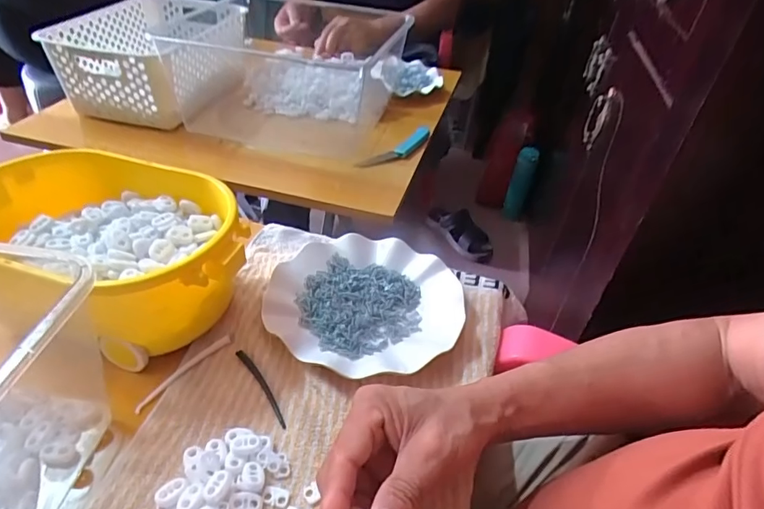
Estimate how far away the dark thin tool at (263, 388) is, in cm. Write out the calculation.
Edge pixels: (239, 350), (287, 426)
Physical size parallel to the image plane ≈ 7.4 cm
Apparent size = √((287 - 239)² + (426 - 350)²) = 90 px
Focal length ≈ 480 px
Depth = focal length × physical size / apparent size = 480 × 7.4 / 90 = 39.5 cm
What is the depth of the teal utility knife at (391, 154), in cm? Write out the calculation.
Edge pixels: (360, 167), (428, 127)
Physical size parallel to the image plane ≈ 12.0 cm
Apparent size = √((428 - 360)² + (167 - 127)²) = 79 px
Depth = focal length × physical size / apparent size = 480 × 12.0 / 79 = 72.9 cm
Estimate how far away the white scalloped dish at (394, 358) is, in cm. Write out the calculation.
Edge pixels: (261, 307), (465, 307)
Physical size parallel to the image plane ≈ 19.5 cm
Apparent size = 465 - 261 = 204 px
Depth = focal length × physical size / apparent size = 480 × 19.5 / 204 = 45.9 cm
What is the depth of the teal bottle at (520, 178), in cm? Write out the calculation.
Edge pixels: (533, 146), (510, 219)
Physical size parallel to the image plane ≈ 23.4 cm
Apparent size = √((533 - 510)² + (219 - 146)²) = 77 px
Depth = focal length × physical size / apparent size = 480 × 23.4 / 77 = 145.9 cm
